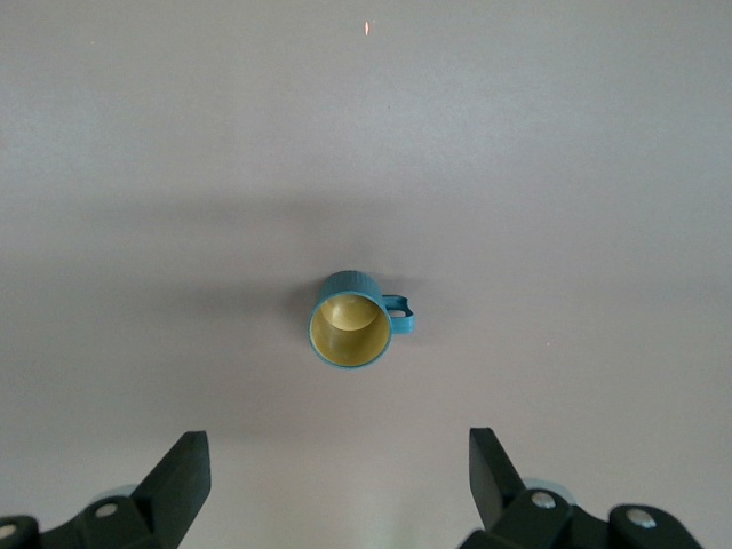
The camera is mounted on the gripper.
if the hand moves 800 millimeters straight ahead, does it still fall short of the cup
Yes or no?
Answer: No
